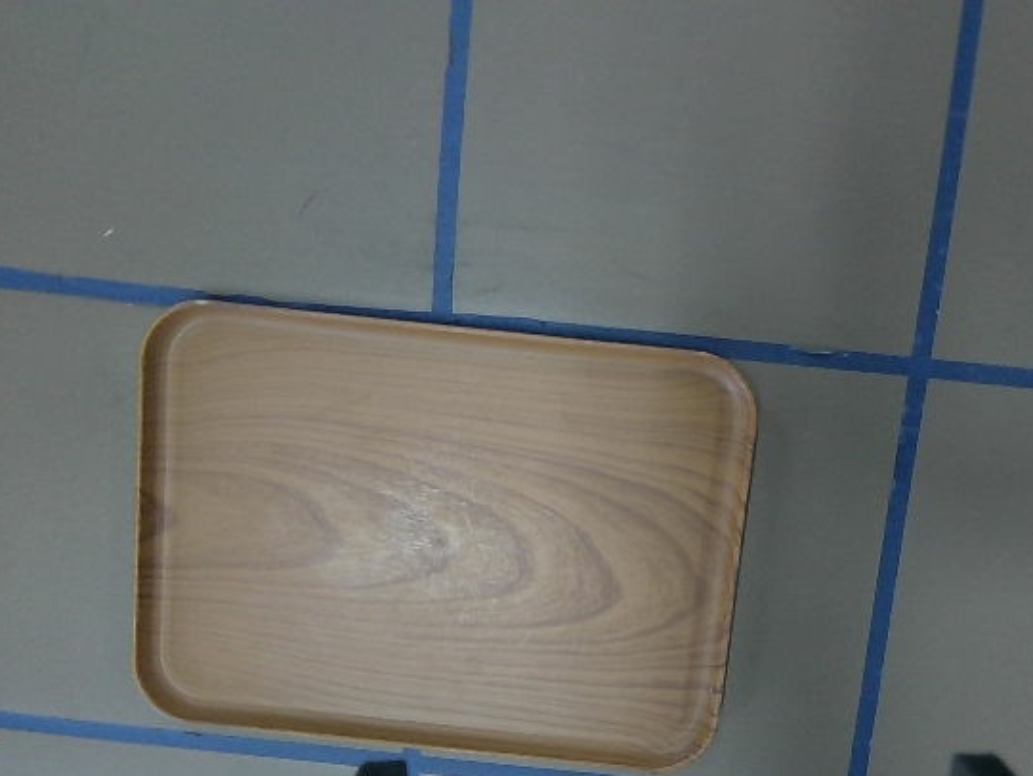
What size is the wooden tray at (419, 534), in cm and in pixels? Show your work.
True size ≈ 31.2 cm
Edges: (141, 505), (735, 567)
Size in pixels = √((735 − 141)² + (567 − 505)²) = 597 px
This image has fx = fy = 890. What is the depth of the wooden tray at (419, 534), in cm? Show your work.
Depth = focal length × true size / size in pixels = 890 × 31.2 / 597 = 46.5 cm
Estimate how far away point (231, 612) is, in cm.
47.3
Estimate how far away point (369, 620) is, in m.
0.474
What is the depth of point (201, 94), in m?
0.434
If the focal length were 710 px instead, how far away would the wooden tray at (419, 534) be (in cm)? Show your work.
Depth = focal length × true size / size in pixels = 710 × 31.2 / 597 = 37.1 cm
